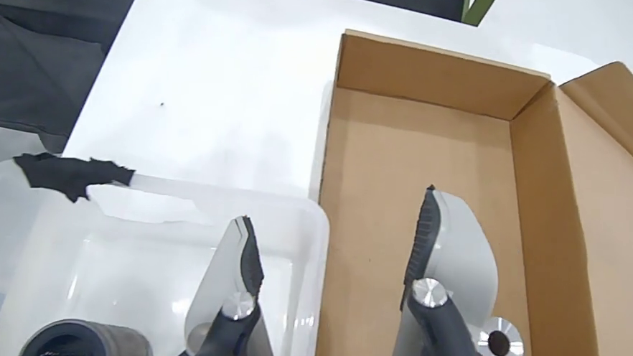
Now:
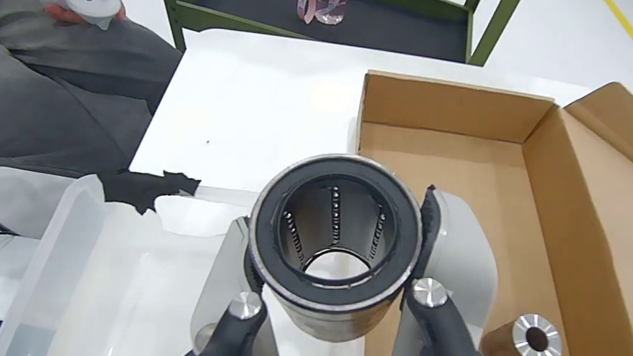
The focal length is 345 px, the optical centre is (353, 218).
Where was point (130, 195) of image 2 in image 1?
[58, 182]
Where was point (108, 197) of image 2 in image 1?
[32, 183]
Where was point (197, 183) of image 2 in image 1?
[130, 172]
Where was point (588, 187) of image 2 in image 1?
[572, 180]
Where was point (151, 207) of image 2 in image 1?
[83, 195]
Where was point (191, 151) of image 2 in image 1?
[147, 110]
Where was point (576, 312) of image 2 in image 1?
[543, 309]
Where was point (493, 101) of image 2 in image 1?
[483, 74]
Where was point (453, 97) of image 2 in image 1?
[439, 67]
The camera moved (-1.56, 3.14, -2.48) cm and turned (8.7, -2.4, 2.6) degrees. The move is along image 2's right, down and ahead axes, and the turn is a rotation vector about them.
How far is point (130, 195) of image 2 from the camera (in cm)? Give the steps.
In image 1: (58, 182)
Lens distortion: too large to triangulate
Depth ~ 23.2 cm
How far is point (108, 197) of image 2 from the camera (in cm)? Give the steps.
In image 1: (32, 183)
Lens distortion: too large to triangulate
Depth ~ 23.3 cm
